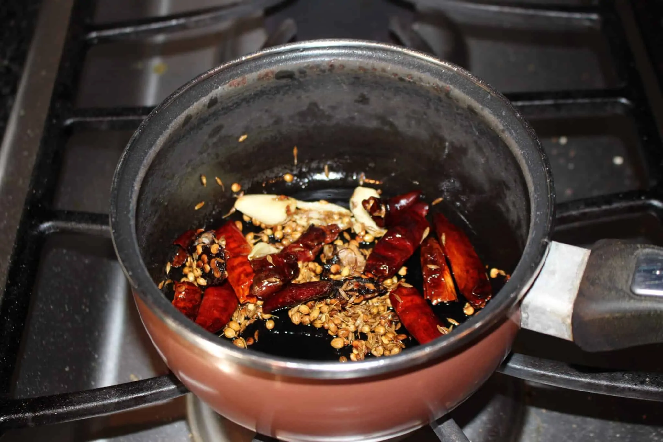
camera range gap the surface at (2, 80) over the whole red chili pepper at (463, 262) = 0.065m
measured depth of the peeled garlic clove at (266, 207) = 0.420m
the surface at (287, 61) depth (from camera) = 0.382m
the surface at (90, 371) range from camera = 0.407m
